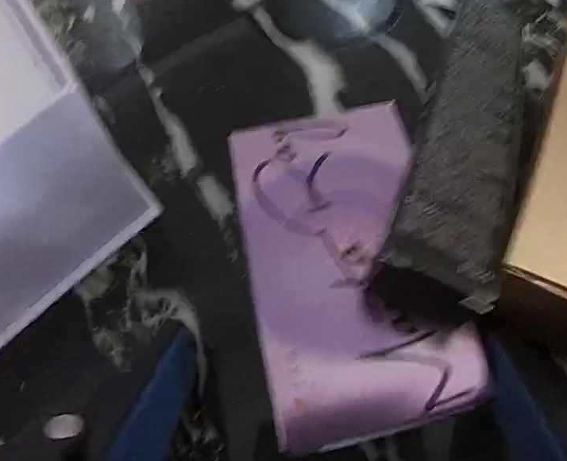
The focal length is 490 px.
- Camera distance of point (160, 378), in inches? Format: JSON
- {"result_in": 3.7}
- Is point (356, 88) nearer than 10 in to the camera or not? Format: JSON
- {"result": true}
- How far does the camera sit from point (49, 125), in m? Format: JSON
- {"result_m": 0.099}
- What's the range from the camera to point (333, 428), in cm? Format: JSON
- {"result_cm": 10.0}
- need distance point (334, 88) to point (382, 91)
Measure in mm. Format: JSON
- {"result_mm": 17}
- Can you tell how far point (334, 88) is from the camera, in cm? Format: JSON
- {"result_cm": 16.6}
